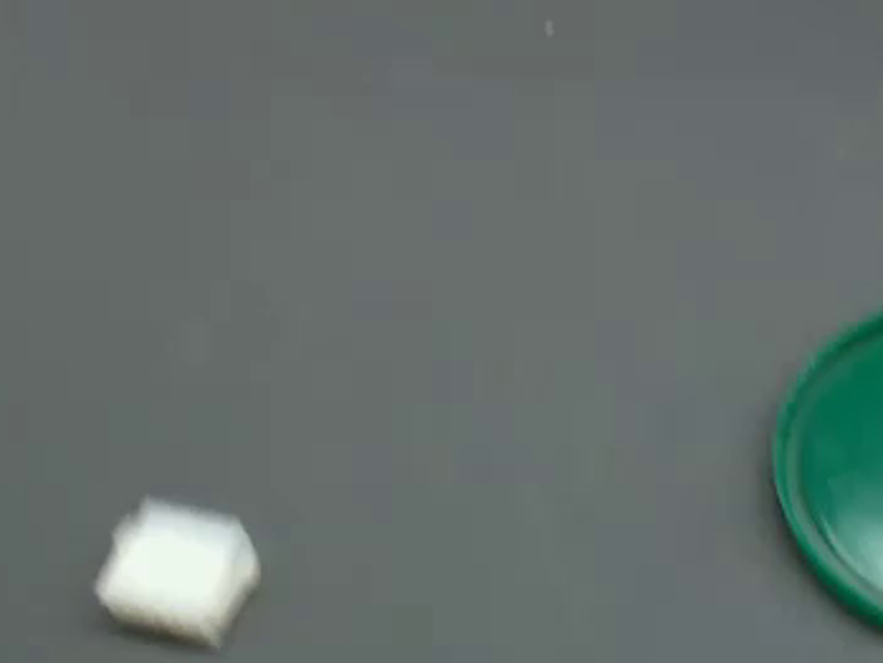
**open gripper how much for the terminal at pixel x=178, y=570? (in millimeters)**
Around 31 mm across.

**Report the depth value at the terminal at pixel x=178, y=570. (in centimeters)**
31.8 cm.

